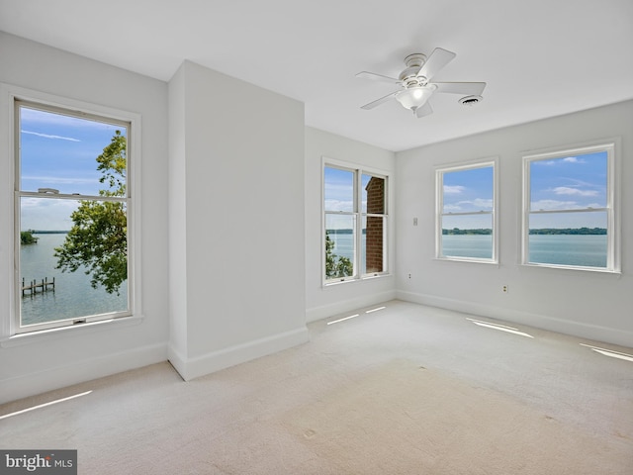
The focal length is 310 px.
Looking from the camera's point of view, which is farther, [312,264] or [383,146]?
[383,146]

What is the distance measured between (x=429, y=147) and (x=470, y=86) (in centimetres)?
293

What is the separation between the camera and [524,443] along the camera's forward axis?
1.94 metres

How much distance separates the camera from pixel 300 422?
2.15 meters

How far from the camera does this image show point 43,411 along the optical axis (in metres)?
2.25

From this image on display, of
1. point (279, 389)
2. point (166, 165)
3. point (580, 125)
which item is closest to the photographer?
point (279, 389)

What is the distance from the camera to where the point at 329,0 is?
6.63ft

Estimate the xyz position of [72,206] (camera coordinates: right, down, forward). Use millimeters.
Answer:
(-2157, -276, 2729)

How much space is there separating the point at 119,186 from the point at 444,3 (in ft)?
10.1

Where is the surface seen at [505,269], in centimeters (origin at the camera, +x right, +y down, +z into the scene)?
(279, 47, 454)

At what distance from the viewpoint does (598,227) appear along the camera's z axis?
12.6 ft

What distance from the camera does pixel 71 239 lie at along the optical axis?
272 centimetres

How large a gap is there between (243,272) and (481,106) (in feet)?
11.1

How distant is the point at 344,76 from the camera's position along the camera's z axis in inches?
119

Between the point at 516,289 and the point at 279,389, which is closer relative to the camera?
the point at 279,389

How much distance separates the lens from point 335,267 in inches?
195

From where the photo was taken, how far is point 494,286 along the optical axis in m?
4.66

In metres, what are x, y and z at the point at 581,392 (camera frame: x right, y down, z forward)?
(2.18, 1.27, 2.54)

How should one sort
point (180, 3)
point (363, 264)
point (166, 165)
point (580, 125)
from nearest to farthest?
1. point (180, 3)
2. point (166, 165)
3. point (580, 125)
4. point (363, 264)

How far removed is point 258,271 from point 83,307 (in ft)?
5.17

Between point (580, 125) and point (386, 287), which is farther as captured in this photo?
point (386, 287)

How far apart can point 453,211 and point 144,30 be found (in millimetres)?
4747

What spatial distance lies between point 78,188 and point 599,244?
5772mm
